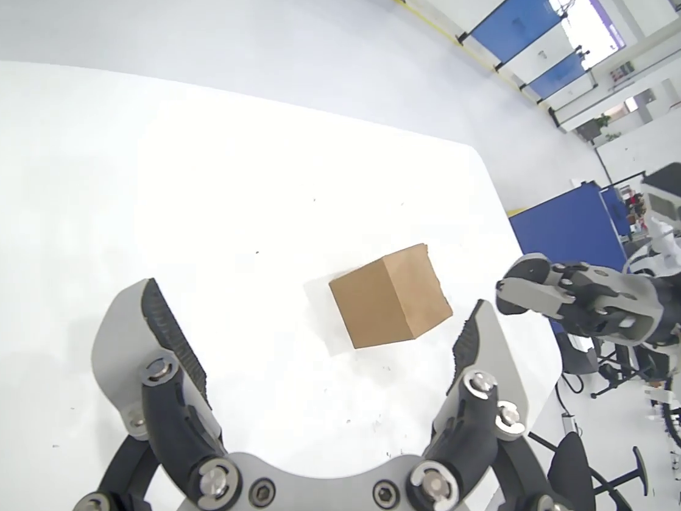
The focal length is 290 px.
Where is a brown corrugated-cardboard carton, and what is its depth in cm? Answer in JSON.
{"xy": [393, 299], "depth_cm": 27.1}
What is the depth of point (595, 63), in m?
4.04
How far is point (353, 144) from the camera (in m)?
0.43
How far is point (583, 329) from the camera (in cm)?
22.5
